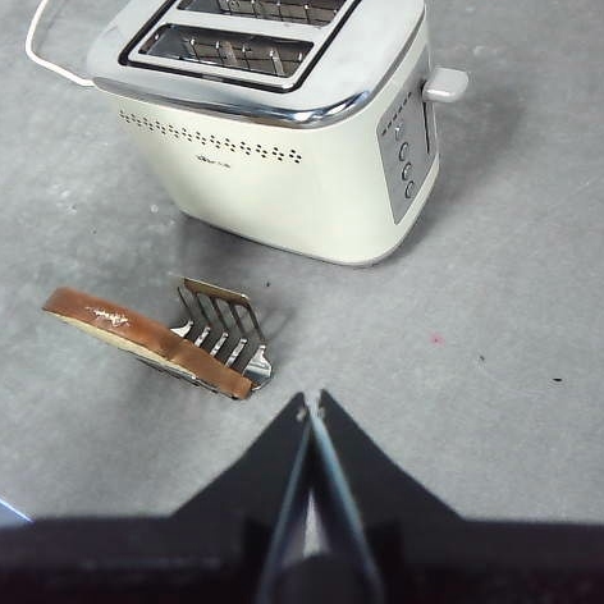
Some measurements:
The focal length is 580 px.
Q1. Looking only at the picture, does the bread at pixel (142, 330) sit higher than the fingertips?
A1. yes

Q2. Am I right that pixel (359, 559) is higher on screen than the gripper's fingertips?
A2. no

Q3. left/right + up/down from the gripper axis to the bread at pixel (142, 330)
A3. left by 10 centimetres, down by 7 centimetres

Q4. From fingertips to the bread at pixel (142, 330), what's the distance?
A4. 25 centimetres

